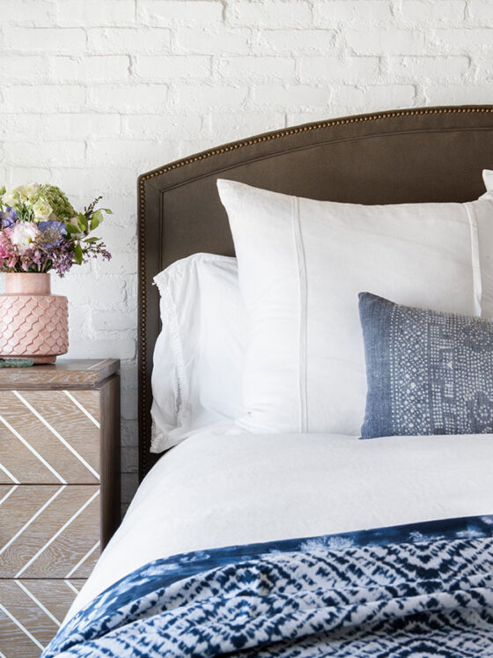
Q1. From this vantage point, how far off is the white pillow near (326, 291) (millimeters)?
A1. around 2380 mm

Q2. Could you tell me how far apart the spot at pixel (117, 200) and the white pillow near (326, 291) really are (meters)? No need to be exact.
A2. around 0.82 m

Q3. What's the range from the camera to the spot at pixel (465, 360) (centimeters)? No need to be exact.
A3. around 220 cm

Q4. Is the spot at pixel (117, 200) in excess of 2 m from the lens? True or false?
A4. true

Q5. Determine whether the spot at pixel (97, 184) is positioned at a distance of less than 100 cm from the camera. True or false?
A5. false

